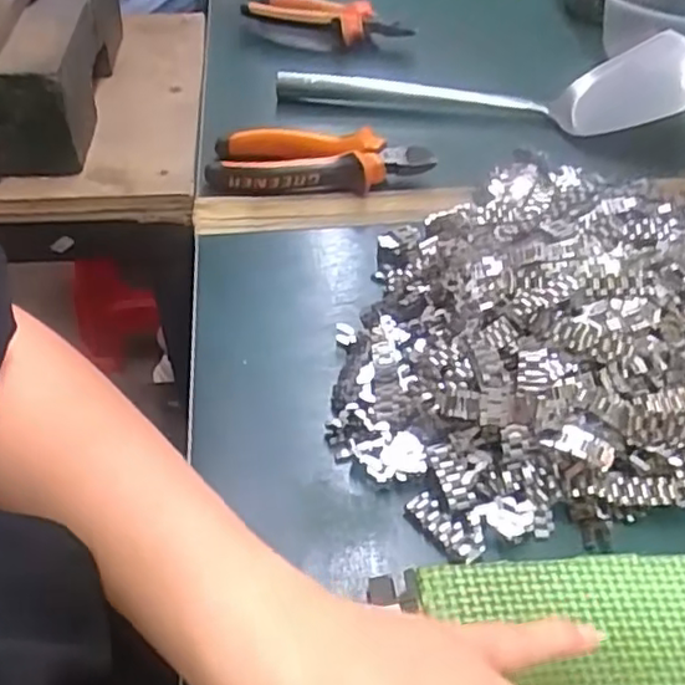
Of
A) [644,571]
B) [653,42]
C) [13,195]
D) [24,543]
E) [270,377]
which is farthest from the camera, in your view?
[653,42]

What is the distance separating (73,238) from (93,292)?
0.157 feet

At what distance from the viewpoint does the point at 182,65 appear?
673 millimetres

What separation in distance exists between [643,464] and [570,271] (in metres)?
0.107

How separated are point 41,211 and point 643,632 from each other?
1.506ft

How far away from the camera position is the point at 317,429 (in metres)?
0.371

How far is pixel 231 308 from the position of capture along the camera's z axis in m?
0.436

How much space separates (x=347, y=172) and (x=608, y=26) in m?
0.316

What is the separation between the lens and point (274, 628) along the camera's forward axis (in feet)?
0.753

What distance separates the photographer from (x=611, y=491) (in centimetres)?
33.8

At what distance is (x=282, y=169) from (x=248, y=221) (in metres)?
0.042

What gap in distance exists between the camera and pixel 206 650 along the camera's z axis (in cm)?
22.1

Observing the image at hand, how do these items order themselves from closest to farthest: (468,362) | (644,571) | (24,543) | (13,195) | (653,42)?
(24,543) → (644,571) → (468,362) → (13,195) → (653,42)

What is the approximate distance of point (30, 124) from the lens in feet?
1.680

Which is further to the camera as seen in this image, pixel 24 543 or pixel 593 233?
pixel 593 233

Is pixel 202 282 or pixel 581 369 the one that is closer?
pixel 581 369

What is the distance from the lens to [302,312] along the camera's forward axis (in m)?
0.429

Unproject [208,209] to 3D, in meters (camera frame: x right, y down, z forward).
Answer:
(-0.092, -0.089, 0.496)

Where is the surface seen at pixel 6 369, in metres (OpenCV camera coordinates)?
(-0.134, 0.011, 0.286)

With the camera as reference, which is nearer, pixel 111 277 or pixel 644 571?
pixel 644 571

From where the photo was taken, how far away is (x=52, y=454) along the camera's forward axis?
0.862ft

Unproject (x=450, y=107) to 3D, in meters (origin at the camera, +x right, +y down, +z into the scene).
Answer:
(0.082, -0.183, 0.590)

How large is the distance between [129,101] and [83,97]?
96 millimetres
